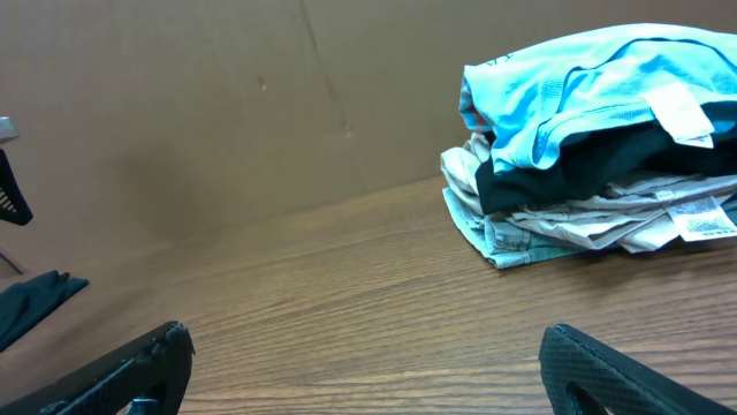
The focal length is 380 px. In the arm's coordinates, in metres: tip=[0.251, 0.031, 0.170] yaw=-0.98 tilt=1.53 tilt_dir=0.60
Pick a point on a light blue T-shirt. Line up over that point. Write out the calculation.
Light blue T-shirt: pixel (554, 92)
Where the gripper would land: below the image
Gap right in the image ≈ 0.159 m
Gap up in the image ≈ 0.258 m
Image right, in the arm's axes = (cos(yaw), sin(yaw)) = (cos(-0.98), sin(-0.98)) = (0.557, -0.830)
Image up, in the arm's axes = (-sin(yaw), cos(yaw)) = (0.830, 0.557)
Move = gap right × image right + gap up × image up = 0.159 × (0.557, -0.830) + 0.258 × (0.830, 0.557) = (0.303, 0.012) m
New position = tip + move = (0.251, 0.031) + (0.303, 0.012) = (0.554, 0.043) m
Length of the move = √(0.303² + 0.012²) = 0.303 m
Lined up to begin with (within 0.02 m)? 0.303 ≥ 0.02, so no
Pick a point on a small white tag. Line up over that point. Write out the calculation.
Small white tag: pixel (699, 218)
Where the gripper would land: below the image
Gap right in the image ≈ 0.231 m
Gap up in the image ≈ 0.187 m
Image right, in the arm's axes = (cos(yaw), sin(yaw)) = (cos(-0.98), sin(-0.98)) = (0.557, -0.830)
Image up, in the arm's axes = (-sin(yaw), cos(yaw)) = (0.830, 0.557)
Move = gap right × image right + gap up × image up = 0.231 × (0.557, -0.830) + 0.187 × (0.830, 0.557) = (0.284, -0.088) m
New position = tip + move = (0.251, 0.031) + (0.284, -0.088) = (0.535, -0.057) m
Length of the move = √(0.284² + (-0.088)²) = 0.297 m
Lined up to begin with (within 0.02 m)? 0.297 ≥ 0.02, so no
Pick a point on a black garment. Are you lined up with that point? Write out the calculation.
Black garment: pixel (617, 150)
Where the gripper would land: below the image
Gap right in the image ≈ 0.182 m
Gap up in the image ≈ 0.209 m
Image right, in the arm's axes = (cos(yaw), sin(yaw)) = (cos(-0.98), sin(-0.98)) = (0.557, -0.830)
Image up, in the arm's axes = (-sin(yaw), cos(yaw)) = (0.830, 0.557)
Move = gap right × image right + gap up × image up = 0.182 × (0.557, -0.830) + 0.209 × (0.830, 0.557) = (0.275, -0.035) m
New position = tip + move = (0.251, 0.031) + (0.275, -0.035) = (0.526, -0.004) m
Length of the move = √(0.275² + (-0.035)²) = 0.277 m
Lined up (within 0.02 m)? 0.277 ≥ 0.02, so no
